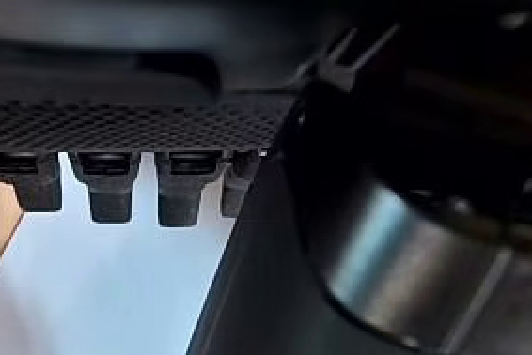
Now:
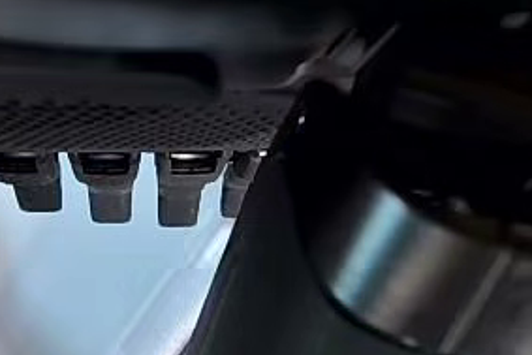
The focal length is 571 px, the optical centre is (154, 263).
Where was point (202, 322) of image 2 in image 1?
on the gripper
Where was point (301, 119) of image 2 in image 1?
on the gripper
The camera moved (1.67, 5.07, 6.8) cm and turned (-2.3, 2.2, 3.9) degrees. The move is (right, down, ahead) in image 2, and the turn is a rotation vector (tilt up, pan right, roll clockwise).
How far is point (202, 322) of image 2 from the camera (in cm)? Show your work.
Same point in image 1: it moves with the camera, so can't triangulate
Estimated depth ~ 7.4 cm
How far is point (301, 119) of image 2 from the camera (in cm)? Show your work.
Same point in image 1: it moves with the camera, so can't triangulate
Estimated depth ~ 5.7 cm
